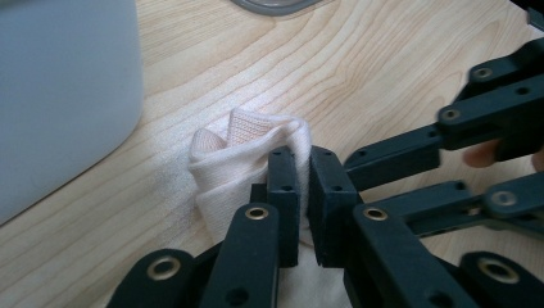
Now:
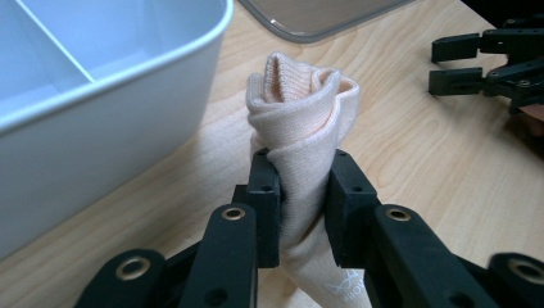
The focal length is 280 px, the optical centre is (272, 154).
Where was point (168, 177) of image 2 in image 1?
[96, 195]
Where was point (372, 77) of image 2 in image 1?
[363, 51]
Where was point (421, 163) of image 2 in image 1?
hidden
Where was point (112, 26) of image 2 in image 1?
out of view
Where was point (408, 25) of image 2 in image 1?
out of view
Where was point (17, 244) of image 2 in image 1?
out of view
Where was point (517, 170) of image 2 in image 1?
hidden
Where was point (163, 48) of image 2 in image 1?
hidden
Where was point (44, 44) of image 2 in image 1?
out of view
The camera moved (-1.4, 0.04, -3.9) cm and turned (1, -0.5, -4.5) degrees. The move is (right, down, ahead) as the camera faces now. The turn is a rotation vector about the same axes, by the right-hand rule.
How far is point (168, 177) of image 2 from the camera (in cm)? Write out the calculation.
Match in image 1: (96, 195)
Lens distortion: small
Without the rotation = (96, 195) rotated by (-1, 0.5, 4.5) degrees = (96, 186)
Shift in x = 96 - 168 = -72 px
Pixels from centre = 96 - 272 = -176 px
Depth = (focal length · move right - pixels from centre · move ahead) / shift = (280 · (-1.4) - (-176) · (-3.9)) / (-72) = (-392 - 686.4) / (-72) = -1078.4 / (-72) = 15.0 cm
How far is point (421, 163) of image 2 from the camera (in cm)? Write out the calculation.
Match in image 1: hidden, so can't triangulate
Estimated depth ≈ 21.2 cm
